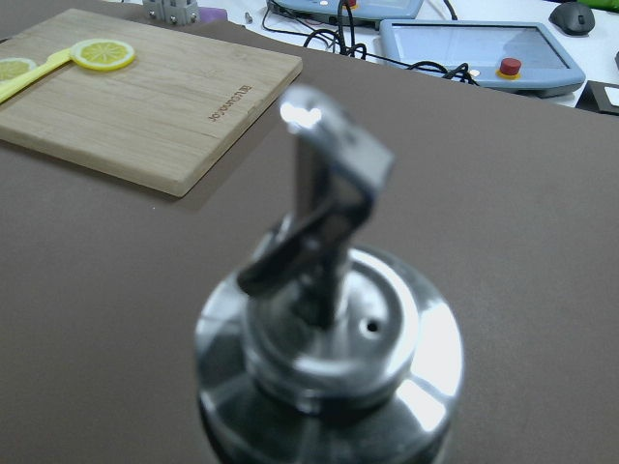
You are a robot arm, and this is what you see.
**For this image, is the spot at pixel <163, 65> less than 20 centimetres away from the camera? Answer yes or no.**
no

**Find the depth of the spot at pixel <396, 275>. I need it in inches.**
about 3.7 inches

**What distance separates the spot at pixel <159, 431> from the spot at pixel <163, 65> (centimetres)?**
about 38.0 centimetres

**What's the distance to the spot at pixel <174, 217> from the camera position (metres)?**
about 0.340 metres

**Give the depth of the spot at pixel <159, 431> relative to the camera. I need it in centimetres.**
about 22.9 centimetres

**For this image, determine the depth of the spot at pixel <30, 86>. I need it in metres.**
about 0.437 metres

